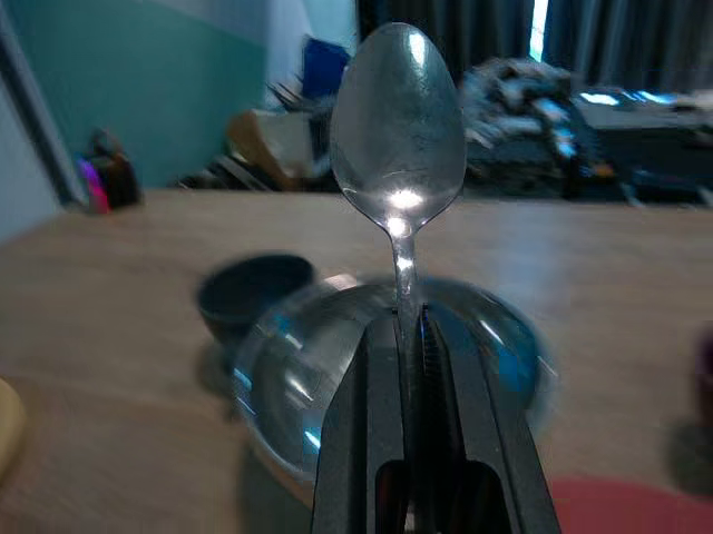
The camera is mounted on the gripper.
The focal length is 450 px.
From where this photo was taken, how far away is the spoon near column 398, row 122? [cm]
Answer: Seen from the camera, the spoon near column 398, row 122 lies at a depth of 13.2 centimetres.
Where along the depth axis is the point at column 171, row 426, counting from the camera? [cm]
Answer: The photo places the point at column 171, row 426 at a depth of 30.7 centimetres.
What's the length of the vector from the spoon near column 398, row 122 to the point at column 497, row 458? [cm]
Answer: Between the spoon near column 398, row 122 and the point at column 497, row 458, the distance is 9.6 centimetres.
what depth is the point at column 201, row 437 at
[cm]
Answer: From where the picture was taken, the point at column 201, row 437 is about 29.5 centimetres away.
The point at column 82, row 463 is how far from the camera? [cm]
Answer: From the lens, the point at column 82, row 463 is about 28.6 centimetres away.
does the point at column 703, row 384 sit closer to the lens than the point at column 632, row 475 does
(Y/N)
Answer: N
